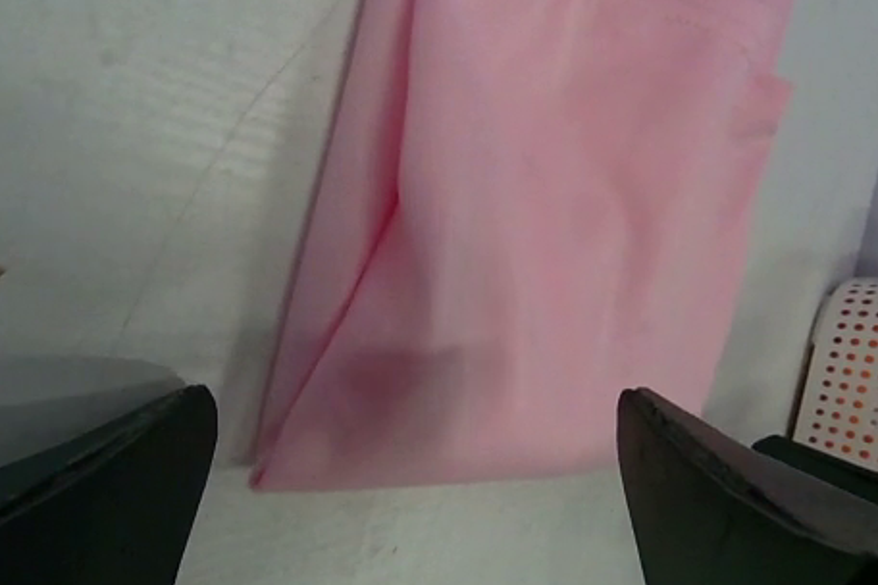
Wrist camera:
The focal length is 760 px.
Along the gripper's pointing direction, the pink cloth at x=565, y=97 lies ahead of the fingertips by 10.1 centimeters.
The lateral shift required before the jaws line up with the pink cloth is 4.0 centimeters to the right.
